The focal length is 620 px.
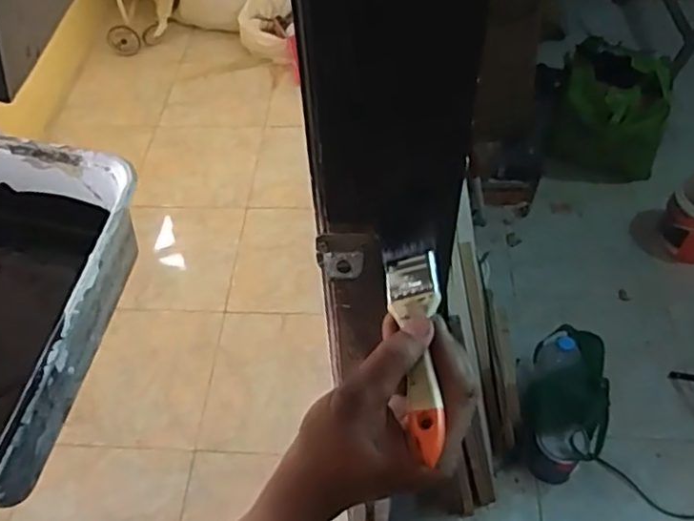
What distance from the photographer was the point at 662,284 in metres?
1.696

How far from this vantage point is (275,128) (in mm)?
2168

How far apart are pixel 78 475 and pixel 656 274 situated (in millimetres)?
1562

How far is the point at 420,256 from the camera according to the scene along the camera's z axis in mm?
425

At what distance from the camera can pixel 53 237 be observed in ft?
1.307

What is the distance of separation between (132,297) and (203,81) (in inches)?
37.43

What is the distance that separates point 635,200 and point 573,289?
43.5cm

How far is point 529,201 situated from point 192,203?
40.24 inches

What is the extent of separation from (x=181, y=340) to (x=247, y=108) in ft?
3.055

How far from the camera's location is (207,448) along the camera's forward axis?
149.3 centimetres

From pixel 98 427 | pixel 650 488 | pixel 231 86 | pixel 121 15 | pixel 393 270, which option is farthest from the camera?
pixel 121 15

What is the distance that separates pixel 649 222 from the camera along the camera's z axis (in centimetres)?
183.2

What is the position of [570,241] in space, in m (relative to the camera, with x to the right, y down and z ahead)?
(0.634, -0.053, 1.796)

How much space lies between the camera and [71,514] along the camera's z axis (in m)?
1.388

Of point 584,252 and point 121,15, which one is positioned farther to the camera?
point 121,15

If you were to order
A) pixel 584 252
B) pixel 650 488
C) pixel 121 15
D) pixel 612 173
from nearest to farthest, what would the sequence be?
1. pixel 650 488
2. pixel 584 252
3. pixel 612 173
4. pixel 121 15

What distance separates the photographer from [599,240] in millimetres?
1792

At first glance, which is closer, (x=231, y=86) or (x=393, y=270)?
(x=393, y=270)

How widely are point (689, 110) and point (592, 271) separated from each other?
34.76 inches

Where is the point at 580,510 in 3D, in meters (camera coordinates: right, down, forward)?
(0.502, 0.540, 1.365)

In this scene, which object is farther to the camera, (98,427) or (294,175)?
(294,175)

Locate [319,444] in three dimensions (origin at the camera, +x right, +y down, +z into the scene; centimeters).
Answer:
(-1.6, 11.0, 37.2)

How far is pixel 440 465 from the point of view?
0.351 m
